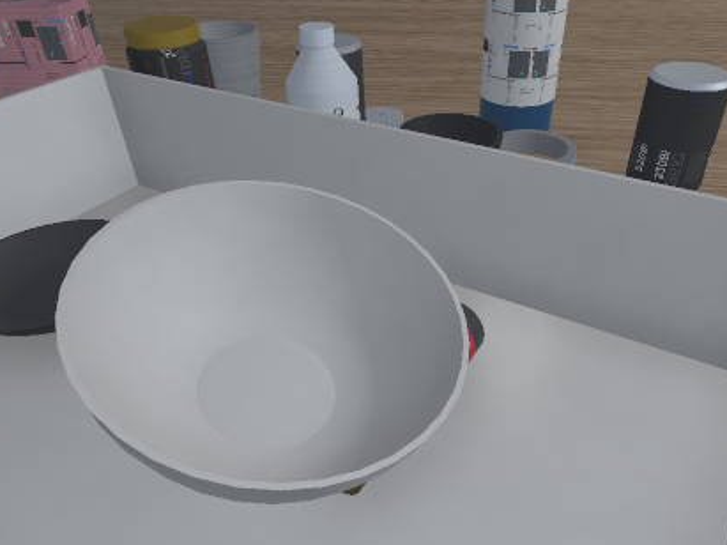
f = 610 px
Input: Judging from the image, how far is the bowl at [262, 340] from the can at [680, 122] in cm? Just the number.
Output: 43.7
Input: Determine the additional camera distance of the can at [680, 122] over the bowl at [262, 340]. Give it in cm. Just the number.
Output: 19.9
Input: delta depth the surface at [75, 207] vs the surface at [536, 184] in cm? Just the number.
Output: 20.4
